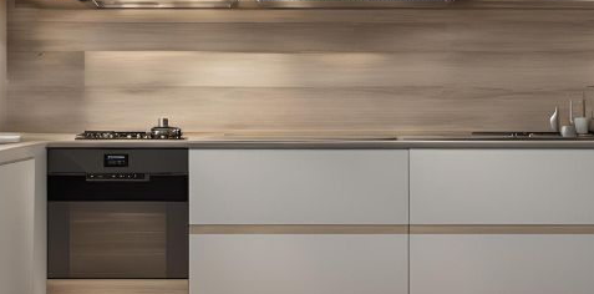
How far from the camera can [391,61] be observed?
4.78m

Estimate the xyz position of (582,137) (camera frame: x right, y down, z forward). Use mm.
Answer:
(1504, -51, 4514)

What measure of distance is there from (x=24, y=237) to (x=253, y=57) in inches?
63.4

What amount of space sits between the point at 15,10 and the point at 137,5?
73 cm

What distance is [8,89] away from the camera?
482cm

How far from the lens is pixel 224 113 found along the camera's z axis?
4.81 m

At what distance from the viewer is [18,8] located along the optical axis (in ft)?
15.7

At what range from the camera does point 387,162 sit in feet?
13.5

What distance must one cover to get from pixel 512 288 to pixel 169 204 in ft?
5.53

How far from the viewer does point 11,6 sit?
4.79 m

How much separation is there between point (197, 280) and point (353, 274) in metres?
0.74

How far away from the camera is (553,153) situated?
4.11m

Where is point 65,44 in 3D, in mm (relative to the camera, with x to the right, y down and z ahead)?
(-1308, -581, 4797)

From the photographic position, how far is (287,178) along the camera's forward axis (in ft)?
13.5

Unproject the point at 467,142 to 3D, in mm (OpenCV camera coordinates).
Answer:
(817, -22, 4101)

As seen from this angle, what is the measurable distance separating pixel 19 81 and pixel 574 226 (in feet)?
10.1

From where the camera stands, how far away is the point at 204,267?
4.12m

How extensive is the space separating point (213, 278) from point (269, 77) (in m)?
1.24
